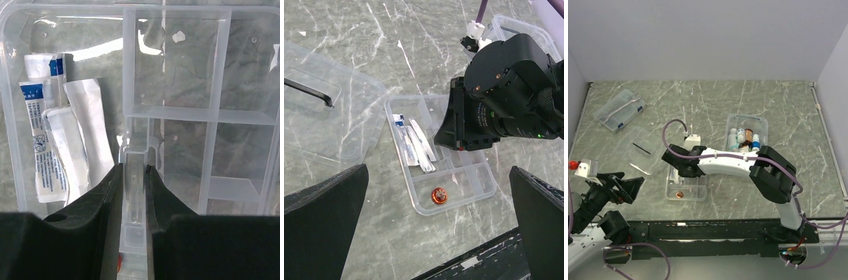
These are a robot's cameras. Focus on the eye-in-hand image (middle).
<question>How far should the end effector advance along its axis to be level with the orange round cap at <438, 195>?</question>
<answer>4.2 inches.</answer>
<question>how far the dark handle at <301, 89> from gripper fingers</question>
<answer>11.6 inches.</answer>
